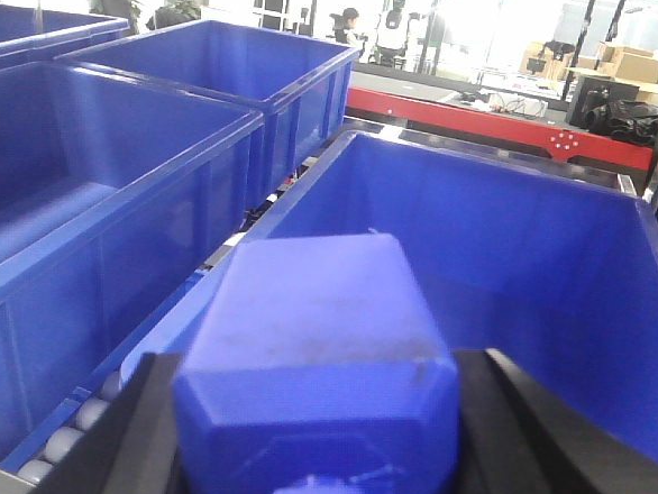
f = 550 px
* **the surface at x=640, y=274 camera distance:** 20.8 inches
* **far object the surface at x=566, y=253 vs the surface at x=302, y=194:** the surface at x=566, y=253
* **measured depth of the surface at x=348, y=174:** 26.8 inches
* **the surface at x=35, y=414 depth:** 18.1 inches
